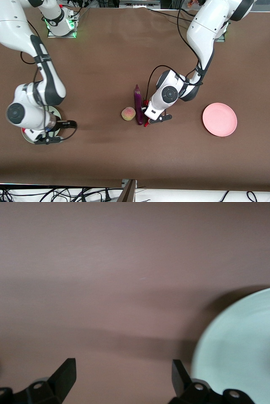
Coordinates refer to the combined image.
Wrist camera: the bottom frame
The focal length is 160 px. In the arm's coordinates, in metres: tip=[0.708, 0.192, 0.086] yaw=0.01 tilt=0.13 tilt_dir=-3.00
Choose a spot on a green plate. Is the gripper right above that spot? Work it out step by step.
Green plate: at (236, 345)
Where the gripper would land: (135, 336)
Gap right in the image ≈ 0.140 m
Gap up in the image ≈ -0.007 m
Image right, in the arm's axes = (cos(yaw), sin(yaw)) = (cos(0.01), sin(0.01)) = (1.000, 0.010)
Image up, in the arm's axes = (-sin(yaw), cos(yaw)) = (-0.010, 1.000)
Move = gap right × image right + gap up × image up = 0.140 × (1.000, 0.010) + (-0.007) × (-0.010, 1.000) = (0.140, -0.006) m
Target = tip + move = (0.708, 0.192) + (0.140, -0.006) = (0.848, 0.186) m
Length of the move = √(0.140² + (-0.006)²) = 0.140 m
Lined up (within 0.02 m)? 0.140 ≥ 0.02, so no
